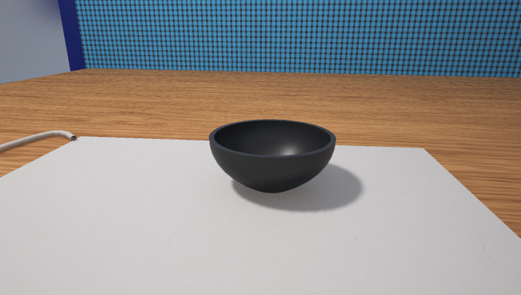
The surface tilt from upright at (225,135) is 11 deg.
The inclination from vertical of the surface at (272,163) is 5 deg.
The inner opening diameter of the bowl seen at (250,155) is 3.3 in.
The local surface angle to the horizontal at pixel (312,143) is 67 deg.
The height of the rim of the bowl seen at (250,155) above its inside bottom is 1.4 in.
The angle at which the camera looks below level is 19 deg.
